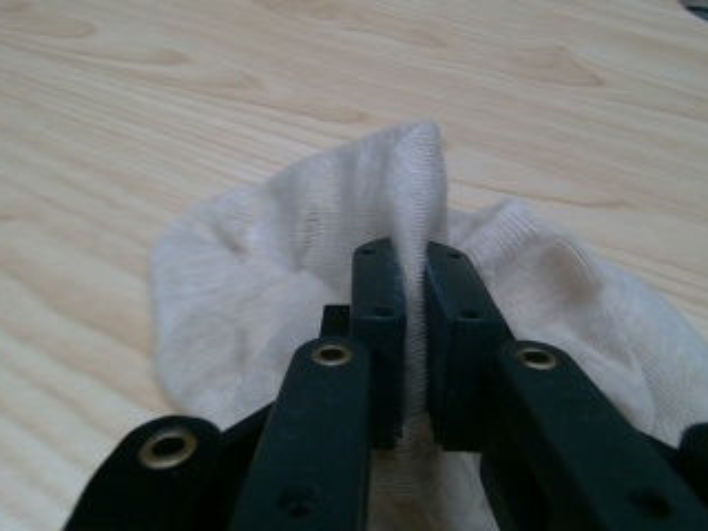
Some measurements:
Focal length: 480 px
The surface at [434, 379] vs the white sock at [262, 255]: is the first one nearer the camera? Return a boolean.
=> true
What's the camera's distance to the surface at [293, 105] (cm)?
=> 18.8 cm
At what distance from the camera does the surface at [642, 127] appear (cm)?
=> 18.0 cm
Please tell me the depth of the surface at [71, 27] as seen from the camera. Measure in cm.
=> 21.6 cm
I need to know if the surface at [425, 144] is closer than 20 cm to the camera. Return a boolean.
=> true
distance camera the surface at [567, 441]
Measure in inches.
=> 2.2 in
